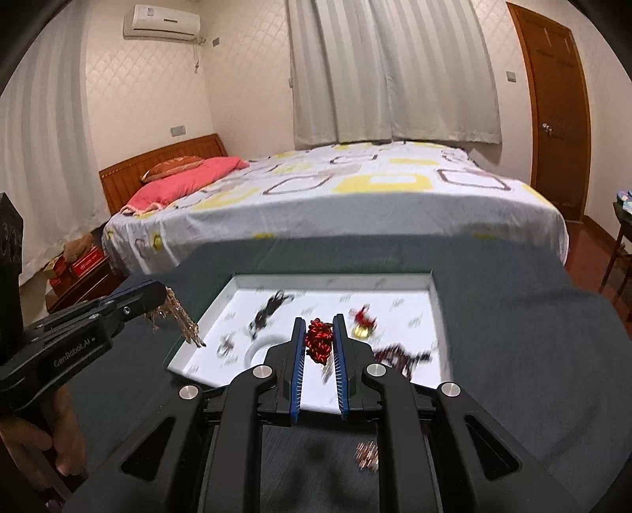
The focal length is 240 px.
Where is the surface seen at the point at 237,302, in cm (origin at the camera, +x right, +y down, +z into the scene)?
(-13.6, 6.3, 38.6)

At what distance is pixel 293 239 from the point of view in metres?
0.60

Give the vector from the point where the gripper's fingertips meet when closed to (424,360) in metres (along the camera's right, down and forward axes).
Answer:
(0.116, 0.069, 0.107)

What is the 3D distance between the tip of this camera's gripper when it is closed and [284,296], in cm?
25.5

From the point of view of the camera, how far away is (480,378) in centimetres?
19.7

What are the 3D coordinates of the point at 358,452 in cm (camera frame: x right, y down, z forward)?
(3.5, 16.9, 16.7)

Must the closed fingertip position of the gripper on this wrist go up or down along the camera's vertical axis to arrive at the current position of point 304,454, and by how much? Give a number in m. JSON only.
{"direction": "down", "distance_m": 0.138}

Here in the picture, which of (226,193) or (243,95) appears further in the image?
(243,95)

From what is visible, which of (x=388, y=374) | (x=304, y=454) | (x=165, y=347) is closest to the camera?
(x=388, y=374)

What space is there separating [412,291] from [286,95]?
2.04 meters

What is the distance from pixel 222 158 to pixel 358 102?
108.6 centimetres

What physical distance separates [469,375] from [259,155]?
2293mm

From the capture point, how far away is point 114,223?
39.07 inches

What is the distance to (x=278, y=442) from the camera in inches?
7.32

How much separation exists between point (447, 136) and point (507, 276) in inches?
61.98

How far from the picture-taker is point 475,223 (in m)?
0.47

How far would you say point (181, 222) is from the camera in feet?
2.56

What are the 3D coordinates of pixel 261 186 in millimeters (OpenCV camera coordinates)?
(-224, -305, 891)

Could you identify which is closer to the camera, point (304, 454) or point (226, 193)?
point (304, 454)

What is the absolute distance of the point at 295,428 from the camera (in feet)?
0.65

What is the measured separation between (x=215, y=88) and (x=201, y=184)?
137.6 cm

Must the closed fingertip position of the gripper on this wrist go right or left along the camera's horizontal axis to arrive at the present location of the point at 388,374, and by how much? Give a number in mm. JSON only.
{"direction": "right", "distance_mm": 21}

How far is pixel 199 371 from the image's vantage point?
10.63 inches

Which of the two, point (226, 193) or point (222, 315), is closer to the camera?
point (222, 315)

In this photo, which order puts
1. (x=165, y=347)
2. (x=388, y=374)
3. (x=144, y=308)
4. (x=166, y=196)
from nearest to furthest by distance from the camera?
(x=388, y=374) → (x=144, y=308) → (x=165, y=347) → (x=166, y=196)

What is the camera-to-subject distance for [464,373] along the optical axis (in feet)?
0.69

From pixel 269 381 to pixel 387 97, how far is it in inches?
76.78
